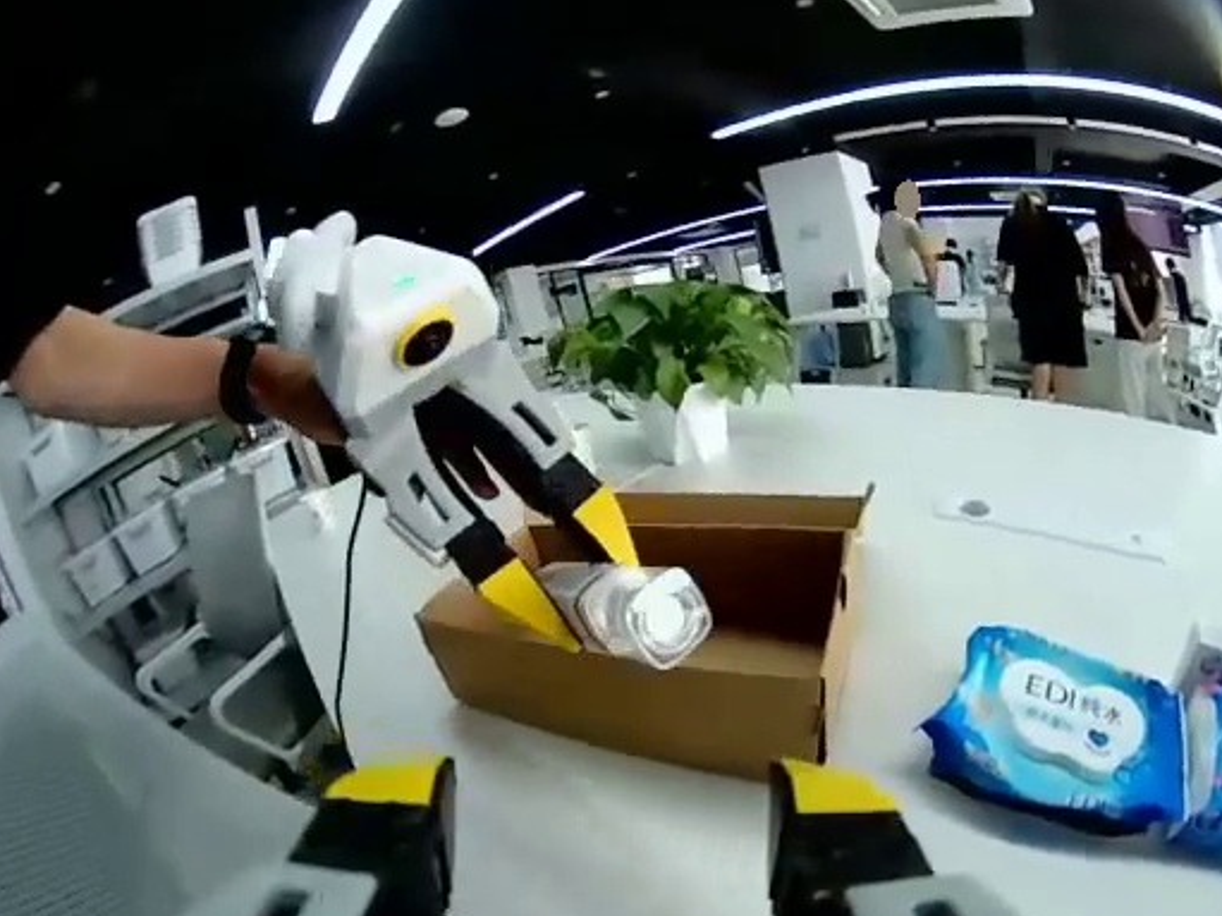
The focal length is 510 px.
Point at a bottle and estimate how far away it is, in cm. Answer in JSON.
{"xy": [642, 615], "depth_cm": 15.9}
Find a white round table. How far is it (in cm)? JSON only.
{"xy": [637, 883], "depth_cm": 22.0}
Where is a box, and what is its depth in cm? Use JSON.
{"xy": [613, 694], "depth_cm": 28.3}
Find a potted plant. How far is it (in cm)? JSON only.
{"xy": [675, 350], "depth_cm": 69.0}
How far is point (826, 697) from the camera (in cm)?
21.6
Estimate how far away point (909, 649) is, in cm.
32.2
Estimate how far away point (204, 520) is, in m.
0.988
